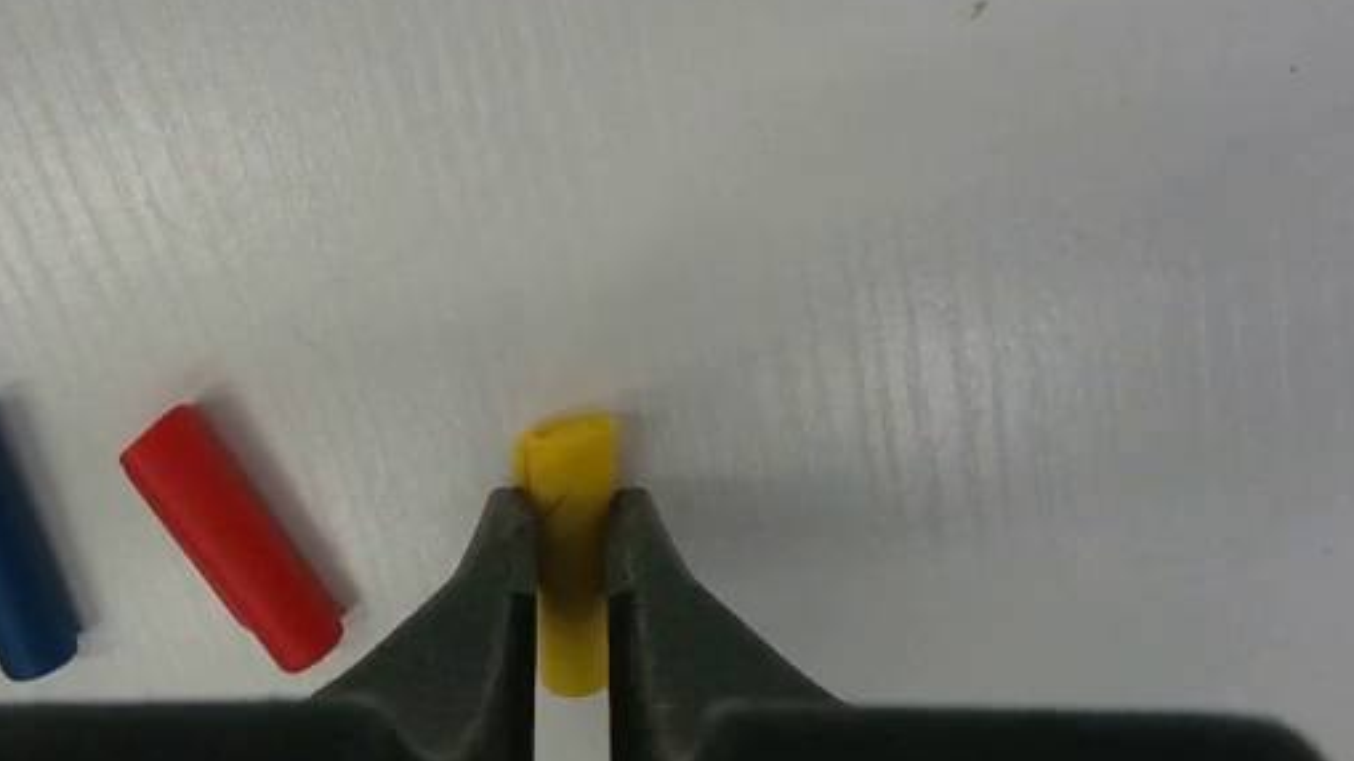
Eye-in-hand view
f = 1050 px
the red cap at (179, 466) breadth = 0.012 meters
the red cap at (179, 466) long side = 0.041 meters
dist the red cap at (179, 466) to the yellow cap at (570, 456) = 0.053 meters
